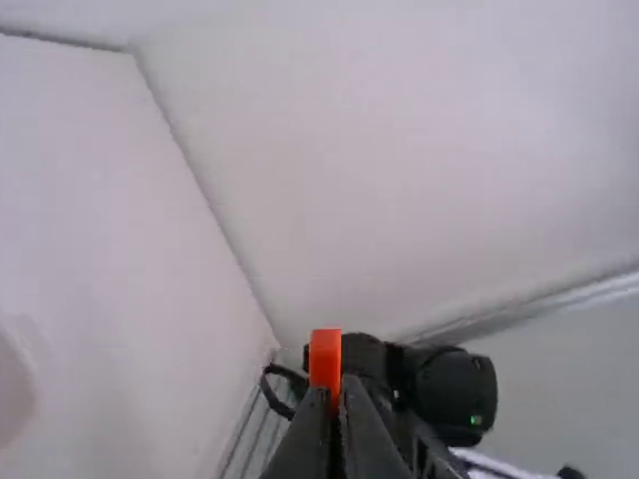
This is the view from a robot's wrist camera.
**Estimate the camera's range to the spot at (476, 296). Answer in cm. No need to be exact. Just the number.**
91

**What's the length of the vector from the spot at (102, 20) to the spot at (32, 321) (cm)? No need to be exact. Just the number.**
51

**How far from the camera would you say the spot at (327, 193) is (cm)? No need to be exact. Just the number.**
90

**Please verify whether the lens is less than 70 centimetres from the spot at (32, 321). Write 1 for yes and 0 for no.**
1

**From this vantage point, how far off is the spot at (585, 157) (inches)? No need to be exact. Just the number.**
31

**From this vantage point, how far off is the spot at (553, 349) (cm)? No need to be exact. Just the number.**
88

